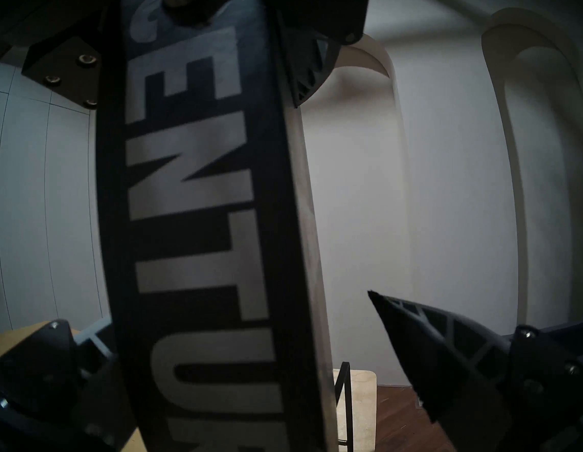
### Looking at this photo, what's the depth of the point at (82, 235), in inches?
75.9

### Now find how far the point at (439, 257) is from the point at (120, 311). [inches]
53.8

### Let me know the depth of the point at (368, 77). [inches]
57.1

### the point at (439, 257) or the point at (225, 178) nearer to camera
point at (225, 178)

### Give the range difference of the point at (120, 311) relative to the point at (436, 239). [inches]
-44.1

